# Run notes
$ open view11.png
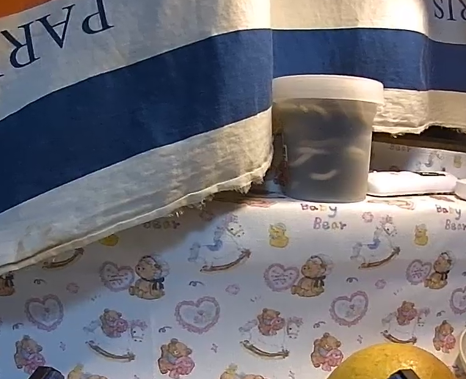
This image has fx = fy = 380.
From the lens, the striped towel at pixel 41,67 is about 231 mm away.
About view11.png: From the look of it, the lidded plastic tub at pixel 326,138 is 305 mm from the camera.
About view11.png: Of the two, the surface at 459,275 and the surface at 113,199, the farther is the surface at 459,275.
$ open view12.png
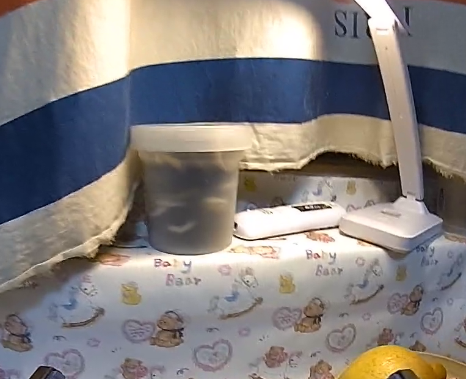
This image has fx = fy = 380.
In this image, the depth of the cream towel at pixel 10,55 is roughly 211 mm.
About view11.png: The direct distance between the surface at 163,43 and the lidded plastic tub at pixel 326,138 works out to 149 mm.
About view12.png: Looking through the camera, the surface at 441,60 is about 330 mm away.
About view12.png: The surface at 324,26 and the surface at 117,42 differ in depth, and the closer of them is the surface at 117,42.
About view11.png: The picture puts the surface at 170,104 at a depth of 246 mm.
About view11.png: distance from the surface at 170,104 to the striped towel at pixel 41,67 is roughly 97 mm
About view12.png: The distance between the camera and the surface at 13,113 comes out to 217 mm.
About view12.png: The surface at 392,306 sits 357 mm from the camera.
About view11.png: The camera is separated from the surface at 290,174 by 328 mm.
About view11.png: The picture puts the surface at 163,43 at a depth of 244 mm.
